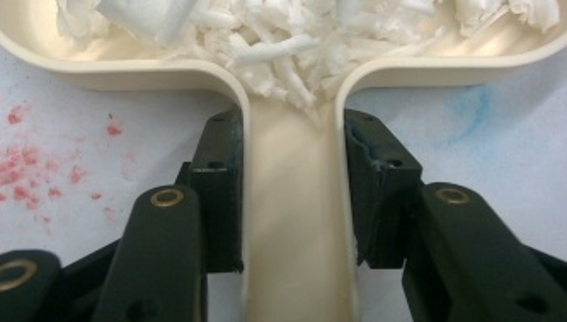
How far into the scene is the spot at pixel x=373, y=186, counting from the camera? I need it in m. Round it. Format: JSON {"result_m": 0.08}
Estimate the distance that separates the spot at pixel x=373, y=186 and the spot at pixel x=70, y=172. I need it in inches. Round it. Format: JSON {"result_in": 4}
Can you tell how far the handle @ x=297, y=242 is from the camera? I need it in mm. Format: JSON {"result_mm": 102}
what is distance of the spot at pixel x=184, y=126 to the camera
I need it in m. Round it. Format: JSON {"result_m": 0.12}
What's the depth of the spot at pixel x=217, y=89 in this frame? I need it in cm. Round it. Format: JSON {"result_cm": 10}
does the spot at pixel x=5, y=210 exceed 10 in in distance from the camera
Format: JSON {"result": false}
